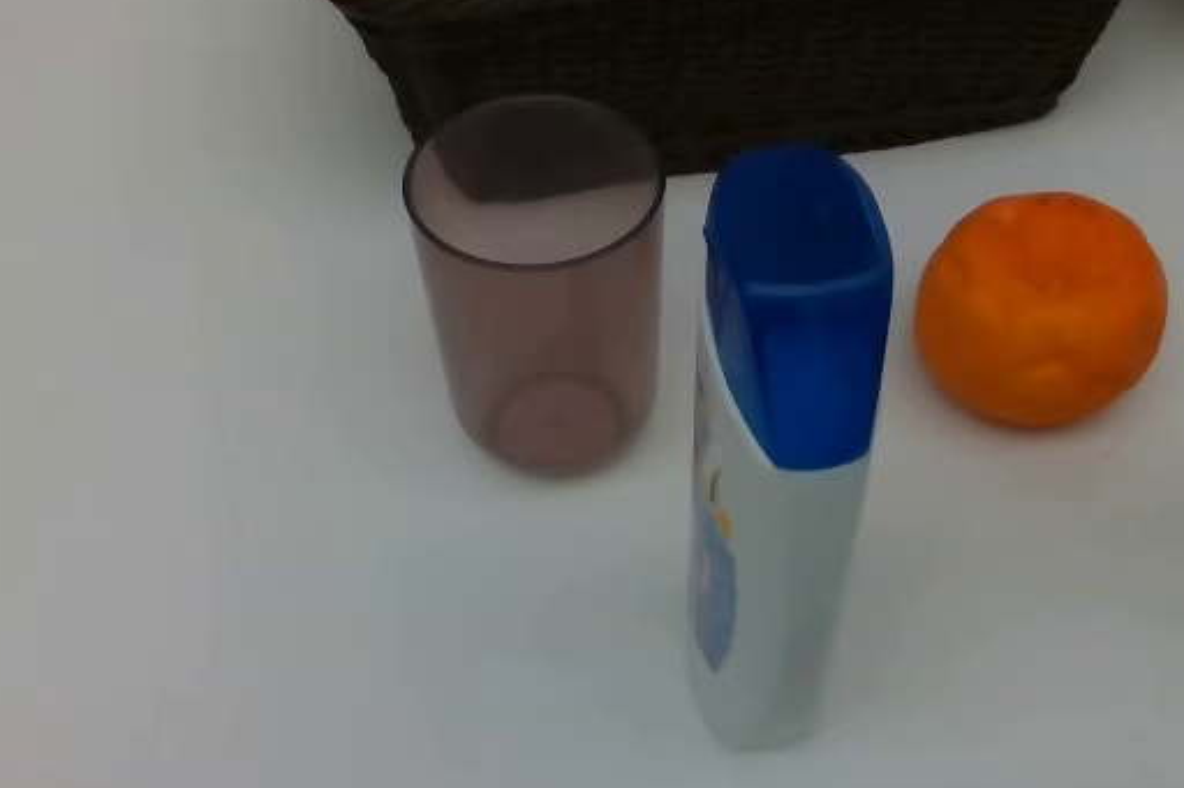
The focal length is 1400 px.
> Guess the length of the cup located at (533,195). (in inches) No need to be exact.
4 in
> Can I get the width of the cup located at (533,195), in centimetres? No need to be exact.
6 cm
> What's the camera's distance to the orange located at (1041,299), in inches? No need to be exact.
16 in
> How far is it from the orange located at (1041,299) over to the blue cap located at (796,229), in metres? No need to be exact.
0.17 m
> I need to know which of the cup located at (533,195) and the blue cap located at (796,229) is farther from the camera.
the cup
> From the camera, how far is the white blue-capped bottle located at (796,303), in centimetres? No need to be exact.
25 cm
